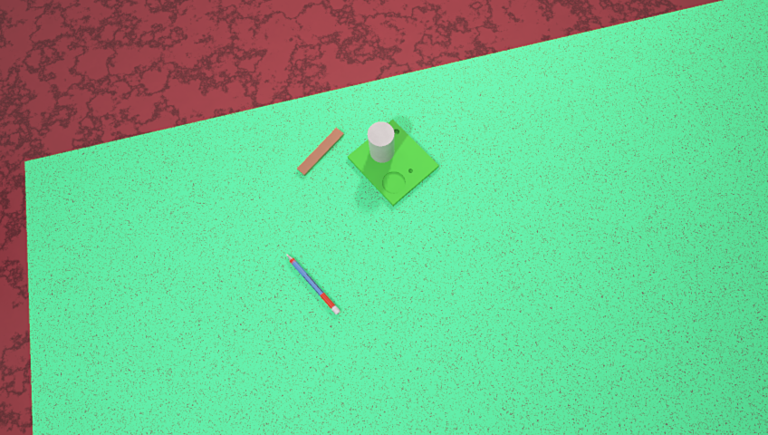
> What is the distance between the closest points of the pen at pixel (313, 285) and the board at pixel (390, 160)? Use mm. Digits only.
175
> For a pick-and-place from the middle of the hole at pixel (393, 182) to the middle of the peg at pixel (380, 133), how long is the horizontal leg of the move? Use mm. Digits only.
59
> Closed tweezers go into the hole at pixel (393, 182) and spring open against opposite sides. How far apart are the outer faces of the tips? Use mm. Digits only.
39
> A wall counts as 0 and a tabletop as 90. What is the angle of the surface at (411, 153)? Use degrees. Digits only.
90
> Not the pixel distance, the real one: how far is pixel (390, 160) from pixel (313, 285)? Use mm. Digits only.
239
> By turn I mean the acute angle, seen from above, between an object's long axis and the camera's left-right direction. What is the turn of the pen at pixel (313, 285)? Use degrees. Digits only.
47
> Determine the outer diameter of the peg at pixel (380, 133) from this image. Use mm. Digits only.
41
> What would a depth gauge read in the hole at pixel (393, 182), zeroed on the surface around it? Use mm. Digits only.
3
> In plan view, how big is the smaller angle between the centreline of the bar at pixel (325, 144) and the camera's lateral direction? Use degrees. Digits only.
49
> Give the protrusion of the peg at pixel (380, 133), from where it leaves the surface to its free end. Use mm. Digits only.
66
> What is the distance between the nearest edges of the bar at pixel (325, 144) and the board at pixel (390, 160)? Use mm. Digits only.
33
